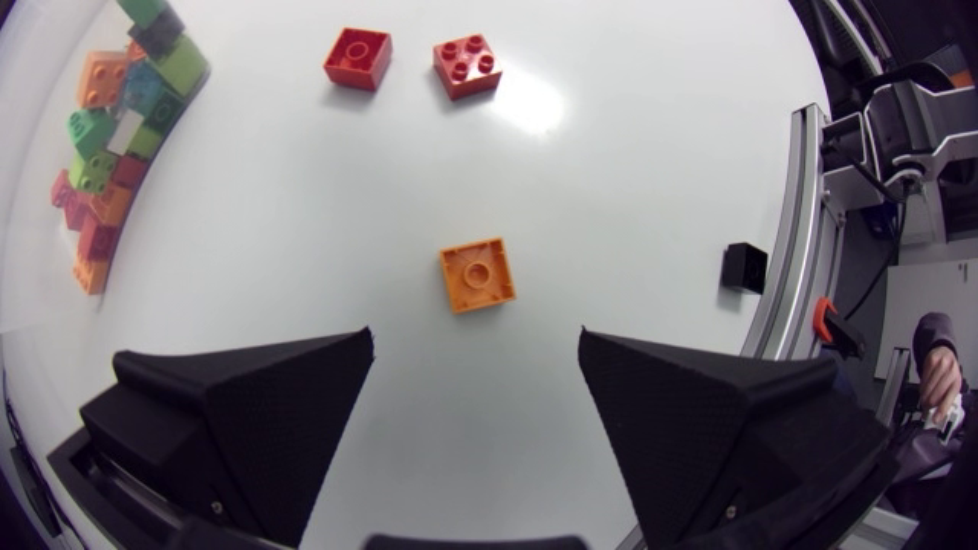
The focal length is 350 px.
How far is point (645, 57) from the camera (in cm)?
21.4
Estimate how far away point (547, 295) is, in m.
0.193
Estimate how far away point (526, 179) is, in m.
0.196
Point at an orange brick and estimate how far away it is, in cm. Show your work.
Location: (474, 262)
Edges: (469, 243), (484, 306)
Size in pixels = sqrt((484 - 469)**2 + (306 - 243)**2) = 65 px
Real size ~ 3.3 cm
Depth = focal length * real size / size in pixels = 350 * 3.3 / 65 = 17.8 cm
